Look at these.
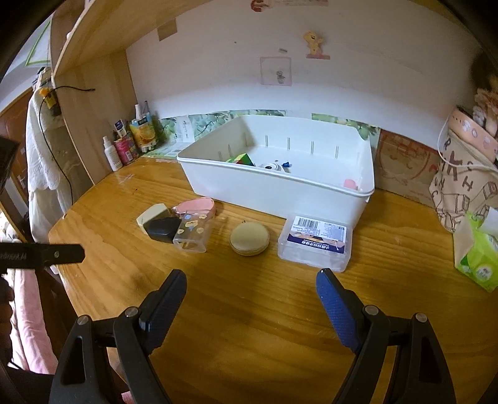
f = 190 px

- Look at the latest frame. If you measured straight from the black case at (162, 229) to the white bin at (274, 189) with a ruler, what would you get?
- About 17.8 centimeters.
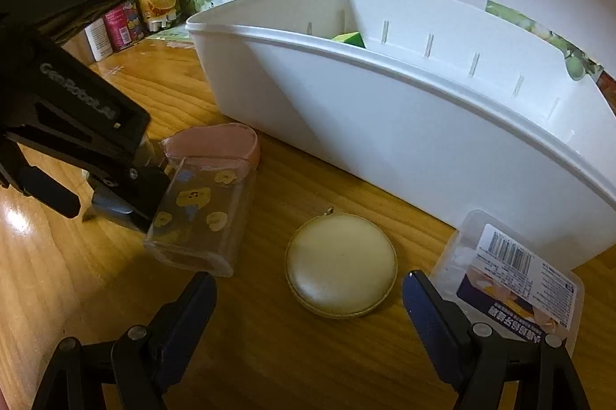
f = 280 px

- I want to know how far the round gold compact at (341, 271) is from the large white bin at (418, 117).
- About 7.7 centimeters.
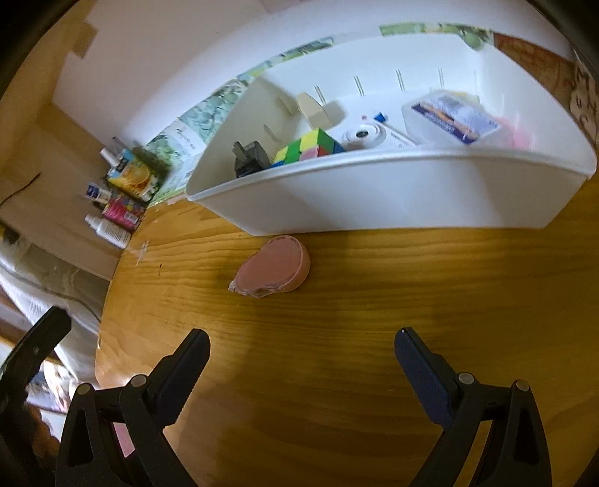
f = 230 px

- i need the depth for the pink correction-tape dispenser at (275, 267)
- About 18.9 centimeters.
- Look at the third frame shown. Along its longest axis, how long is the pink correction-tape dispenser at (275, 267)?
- About 6.6 centimeters.
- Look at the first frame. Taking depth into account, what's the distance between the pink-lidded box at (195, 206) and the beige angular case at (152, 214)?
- About 7.8 centimeters.
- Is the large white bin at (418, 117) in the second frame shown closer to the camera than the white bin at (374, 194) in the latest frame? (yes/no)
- Yes.
